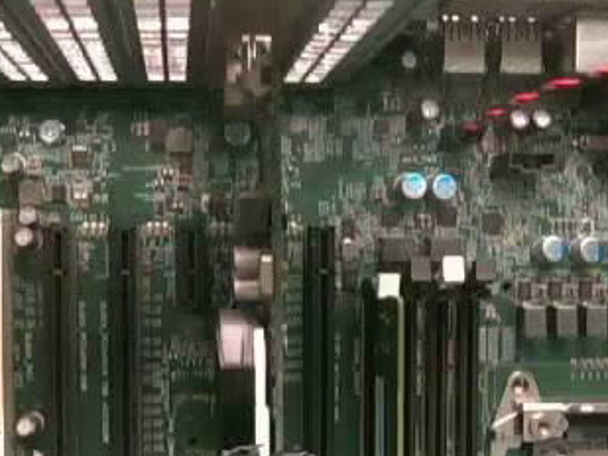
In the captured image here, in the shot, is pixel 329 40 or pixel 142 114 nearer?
pixel 329 40

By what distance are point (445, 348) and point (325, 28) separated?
0.386 ft

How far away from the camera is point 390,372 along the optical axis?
247mm

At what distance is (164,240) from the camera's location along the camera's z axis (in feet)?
0.795

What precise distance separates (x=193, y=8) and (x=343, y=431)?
14.6cm

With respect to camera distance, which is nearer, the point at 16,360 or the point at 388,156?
the point at 16,360

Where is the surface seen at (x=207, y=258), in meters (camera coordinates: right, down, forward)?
(-0.031, 0.010, 0.244)

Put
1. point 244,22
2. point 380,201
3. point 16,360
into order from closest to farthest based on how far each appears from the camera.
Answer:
point 244,22 → point 16,360 → point 380,201

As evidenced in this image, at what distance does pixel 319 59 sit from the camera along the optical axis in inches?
8.24

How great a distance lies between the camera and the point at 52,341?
23.2 cm

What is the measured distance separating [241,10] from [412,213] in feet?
0.371

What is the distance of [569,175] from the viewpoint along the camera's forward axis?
0.264 metres

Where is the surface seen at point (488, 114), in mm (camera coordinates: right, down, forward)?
(53, -33, 234)

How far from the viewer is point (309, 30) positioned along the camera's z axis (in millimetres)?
176

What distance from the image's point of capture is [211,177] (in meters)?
0.245

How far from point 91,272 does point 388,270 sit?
0.307 ft

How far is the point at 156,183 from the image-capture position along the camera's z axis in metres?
0.242

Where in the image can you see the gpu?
[256, 344]
